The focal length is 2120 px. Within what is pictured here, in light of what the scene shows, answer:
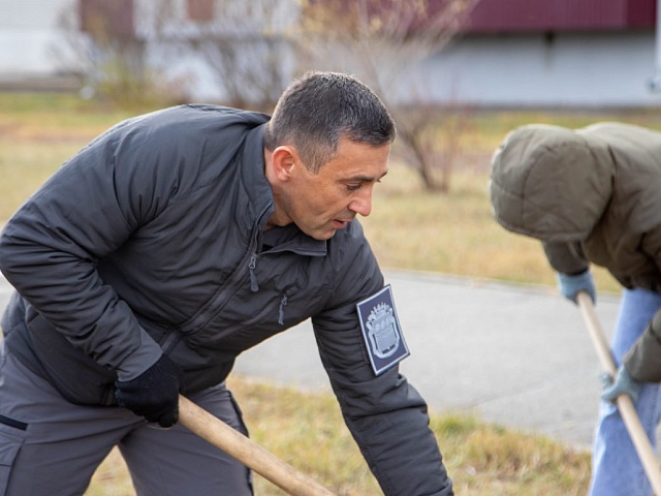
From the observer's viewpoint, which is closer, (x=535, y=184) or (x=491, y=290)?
(x=535, y=184)

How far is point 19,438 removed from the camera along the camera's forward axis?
539 centimetres

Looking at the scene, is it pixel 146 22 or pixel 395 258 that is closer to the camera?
pixel 395 258

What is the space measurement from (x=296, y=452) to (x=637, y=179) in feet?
8.33

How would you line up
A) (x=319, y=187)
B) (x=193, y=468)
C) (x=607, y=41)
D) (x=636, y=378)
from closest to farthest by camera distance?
(x=319, y=187)
(x=193, y=468)
(x=636, y=378)
(x=607, y=41)

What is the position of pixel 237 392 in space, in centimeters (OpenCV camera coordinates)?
(-46, 71, 1041)

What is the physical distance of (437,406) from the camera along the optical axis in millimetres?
10159

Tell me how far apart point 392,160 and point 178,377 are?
62.7ft

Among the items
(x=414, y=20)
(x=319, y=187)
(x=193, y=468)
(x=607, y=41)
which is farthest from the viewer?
(x=607, y=41)

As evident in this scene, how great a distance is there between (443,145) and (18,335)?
17.5m

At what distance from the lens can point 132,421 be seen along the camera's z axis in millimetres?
5744

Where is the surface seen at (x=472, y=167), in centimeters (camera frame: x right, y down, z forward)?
(178, -100, 2655)

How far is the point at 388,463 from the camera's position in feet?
18.2

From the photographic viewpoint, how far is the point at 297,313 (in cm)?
537

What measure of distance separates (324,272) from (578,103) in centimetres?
3625

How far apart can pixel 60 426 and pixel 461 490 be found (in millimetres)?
2827

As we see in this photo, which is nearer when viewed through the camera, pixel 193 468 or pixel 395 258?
pixel 193 468

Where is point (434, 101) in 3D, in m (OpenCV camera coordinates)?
(1.10, -1.55, 22.48)

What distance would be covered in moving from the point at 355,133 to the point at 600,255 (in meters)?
2.71

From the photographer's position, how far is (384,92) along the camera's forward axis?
73.7ft

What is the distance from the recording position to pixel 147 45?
42889 millimetres

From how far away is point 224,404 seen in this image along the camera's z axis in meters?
6.09

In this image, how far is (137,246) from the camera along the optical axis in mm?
5114
